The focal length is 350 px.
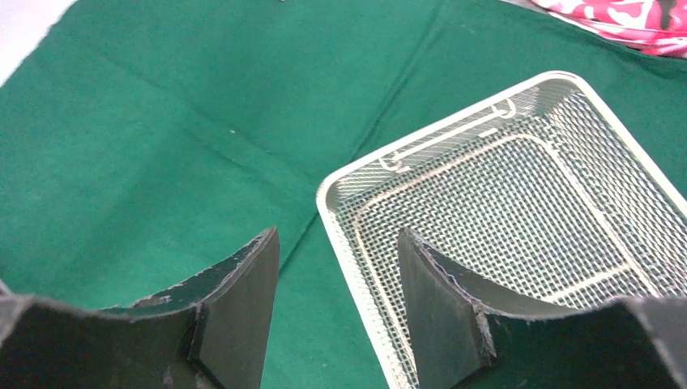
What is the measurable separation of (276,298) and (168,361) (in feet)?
0.999

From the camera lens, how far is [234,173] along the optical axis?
40.3 centimetres

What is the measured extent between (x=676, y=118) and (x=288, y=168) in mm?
385

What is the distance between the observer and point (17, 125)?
0.500 metres

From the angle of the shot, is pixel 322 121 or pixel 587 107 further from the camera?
pixel 322 121

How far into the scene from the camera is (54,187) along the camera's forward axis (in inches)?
17.76

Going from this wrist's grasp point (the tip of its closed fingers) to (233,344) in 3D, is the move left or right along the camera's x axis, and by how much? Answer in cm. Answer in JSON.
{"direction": "left", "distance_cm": 2.5}

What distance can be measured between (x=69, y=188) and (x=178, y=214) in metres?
0.171

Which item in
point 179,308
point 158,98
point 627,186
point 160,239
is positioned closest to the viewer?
point 179,308

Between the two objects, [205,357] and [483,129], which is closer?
[205,357]

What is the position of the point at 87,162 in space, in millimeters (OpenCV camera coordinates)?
(-333, -44, 454)

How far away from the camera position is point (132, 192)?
42.4 centimetres

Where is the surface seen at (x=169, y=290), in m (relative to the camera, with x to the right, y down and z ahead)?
(-0.041, 0.023, 0.083)

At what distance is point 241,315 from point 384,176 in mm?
265

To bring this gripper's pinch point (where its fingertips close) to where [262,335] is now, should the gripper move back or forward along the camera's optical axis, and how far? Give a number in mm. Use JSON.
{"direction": "back", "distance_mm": 33}

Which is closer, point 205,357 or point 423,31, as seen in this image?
point 205,357

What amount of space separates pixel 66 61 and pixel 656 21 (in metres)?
0.736

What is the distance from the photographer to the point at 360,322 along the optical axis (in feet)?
1.075

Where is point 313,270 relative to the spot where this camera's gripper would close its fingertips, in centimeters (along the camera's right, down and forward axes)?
(-2.7, 5.8, 20.2)

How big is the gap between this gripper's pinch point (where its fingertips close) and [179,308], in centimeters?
8.8

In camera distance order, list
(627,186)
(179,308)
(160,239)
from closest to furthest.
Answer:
(179,308) < (627,186) < (160,239)

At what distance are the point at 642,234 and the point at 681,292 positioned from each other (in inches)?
2.00

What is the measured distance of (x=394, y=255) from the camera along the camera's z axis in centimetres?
34.4

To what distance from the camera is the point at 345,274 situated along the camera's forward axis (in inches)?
10.97

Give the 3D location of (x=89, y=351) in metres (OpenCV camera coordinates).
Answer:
(-0.031, 0.019, 0.042)

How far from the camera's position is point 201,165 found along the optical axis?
41.6cm

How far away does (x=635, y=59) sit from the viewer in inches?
13.82
